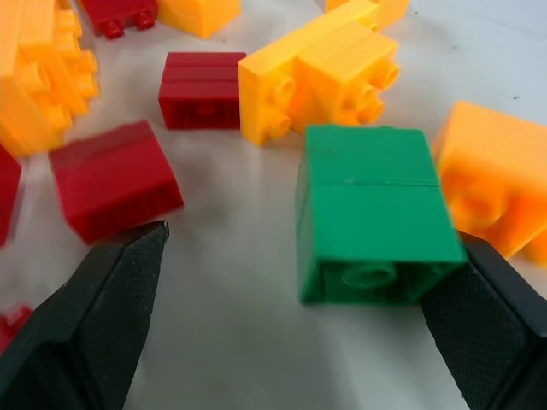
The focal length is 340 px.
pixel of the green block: [374, 214]
